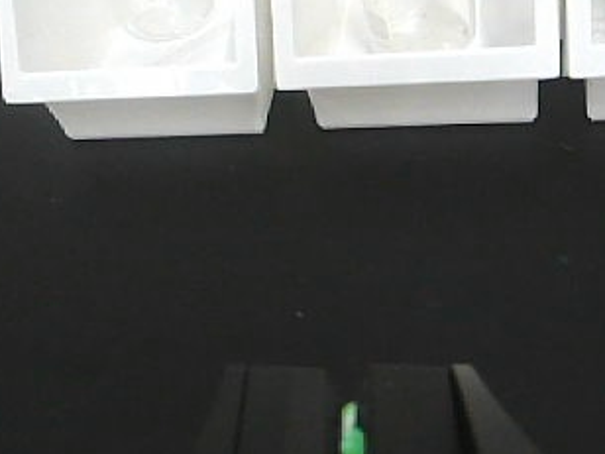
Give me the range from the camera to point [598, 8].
Roughly 600 mm.
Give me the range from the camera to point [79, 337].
Roughly 516 mm.
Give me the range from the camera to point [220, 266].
Roughly 529 mm.
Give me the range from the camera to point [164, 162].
Roughly 592 mm.
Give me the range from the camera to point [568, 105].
Roughly 560 mm.
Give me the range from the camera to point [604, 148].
Roughly 533 mm.
